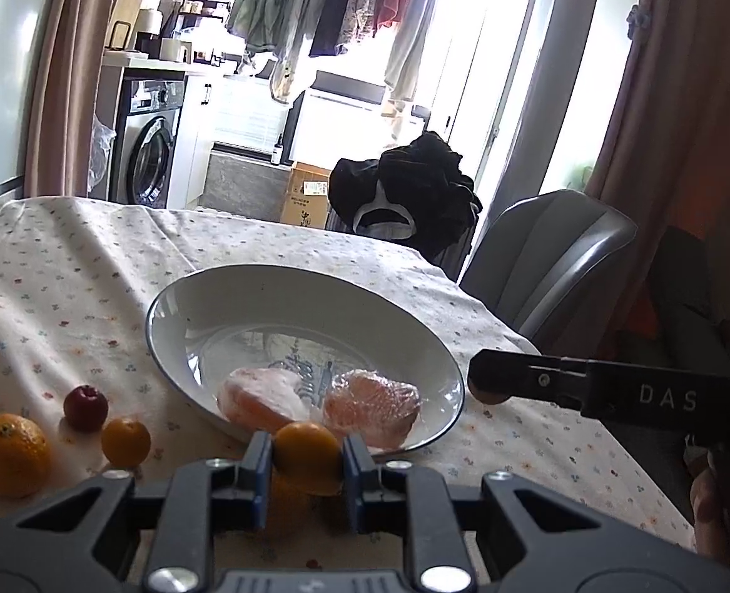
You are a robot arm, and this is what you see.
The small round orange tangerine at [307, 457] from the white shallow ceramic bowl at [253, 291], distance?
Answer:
240 mm
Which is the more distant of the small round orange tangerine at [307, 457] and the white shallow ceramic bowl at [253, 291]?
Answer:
The white shallow ceramic bowl
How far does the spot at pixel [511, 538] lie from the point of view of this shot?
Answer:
71 mm
